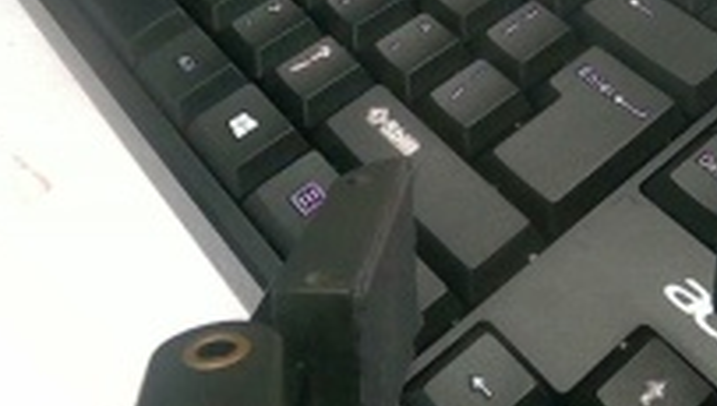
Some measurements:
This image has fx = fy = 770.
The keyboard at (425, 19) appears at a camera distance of sixteen centimetres.
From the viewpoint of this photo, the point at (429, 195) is fourteen centimetres away.
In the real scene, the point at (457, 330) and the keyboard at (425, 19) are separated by seven centimetres, point to point.
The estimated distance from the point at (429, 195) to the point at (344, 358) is seven centimetres.
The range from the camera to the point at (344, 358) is seven centimetres.
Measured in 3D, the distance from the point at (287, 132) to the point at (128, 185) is five centimetres.
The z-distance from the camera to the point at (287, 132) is sixteen centimetres.
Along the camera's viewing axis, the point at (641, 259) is thirteen centimetres out.
